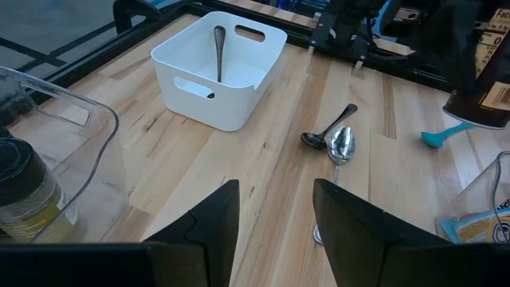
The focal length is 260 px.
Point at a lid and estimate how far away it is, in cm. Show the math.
Position in the image: (21, 164)
Edges: (22, 140), (22, 198)
Span in the image = 198 - 140 = 58 px
Physical span ≈ 3.9 cm
Depth = focal length * physical span / span in the image = 260 * 3.9 / 58 = 17.5 cm
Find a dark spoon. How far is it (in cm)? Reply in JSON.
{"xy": [314, 140], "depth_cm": 35.7}
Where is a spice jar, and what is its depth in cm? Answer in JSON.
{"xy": [33, 196], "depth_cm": 17.6}
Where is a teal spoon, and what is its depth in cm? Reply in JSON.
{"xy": [433, 139], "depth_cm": 40.3}
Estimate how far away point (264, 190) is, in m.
0.31
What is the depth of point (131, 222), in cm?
25.9
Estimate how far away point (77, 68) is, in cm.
38.7
